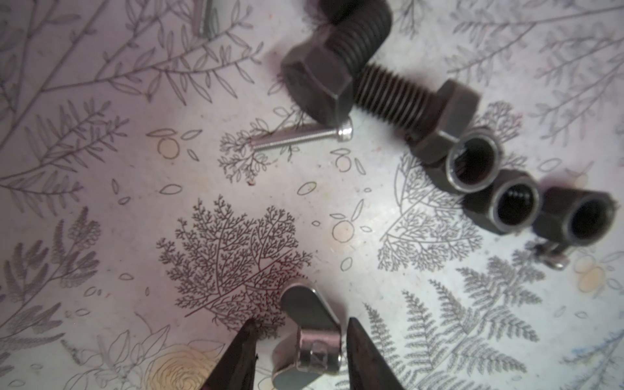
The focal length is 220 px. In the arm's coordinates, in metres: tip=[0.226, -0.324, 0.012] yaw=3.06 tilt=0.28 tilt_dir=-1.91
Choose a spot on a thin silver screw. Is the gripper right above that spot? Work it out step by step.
Thin silver screw: at (304, 137)
Going straight down, the gripper lands at: (305, 325)
Offset right in the picture ~ -0.001 m
Offset up in the picture ~ 0.074 m
Picture right, in the arm's axes = (cos(yaw), sin(yaw)) = (cos(3.06), sin(3.06)) = (-0.997, 0.082)
Picture up, in the arm's axes = (-sin(yaw), cos(yaw)) = (-0.082, -0.997)
Move = offset right * picture right + offset up * picture up = -0.001 * (-0.997, 0.082) + 0.074 * (-0.082, -0.997) = (-0.005, -0.074) m
New position = tip + move = (0.226, -0.324) + (-0.005, -0.074) = (0.221, -0.398) m
Distance to move = sqrt((-0.005)**2 + (-0.074)**2) = 0.074 m
Lined up (within 0.02 m)? 0.074 >= 0.02, so no
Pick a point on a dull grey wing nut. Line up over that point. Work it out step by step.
Dull grey wing nut: at (314, 344)
Going straight down, the gripper lands at: (305, 325)
Offset right in the picture ~ 0.002 m
Offset up in the picture ~ 0.000 m
Picture right, in the arm's axes = (cos(yaw), sin(yaw)) = (cos(3.06), sin(3.06)) = (-0.997, 0.082)
Picture up, in the arm's axes = (-sin(yaw), cos(yaw)) = (-0.082, -0.997)
Move = offset right * picture right + offset up * picture up = 0.002 * (-0.997, 0.082) + 0.000 * (-0.082, -0.997) = (-0.002, 0.000) m
New position = tip + move = (0.226, -0.324) + (-0.002, 0.000) = (0.224, -0.324) m
Distance to move = sqrt((-0.002)**2 + 0.000**2) = 0.002 m
Lined up before moving (within 0.02 m)? 0.002 < 0.02, so yes
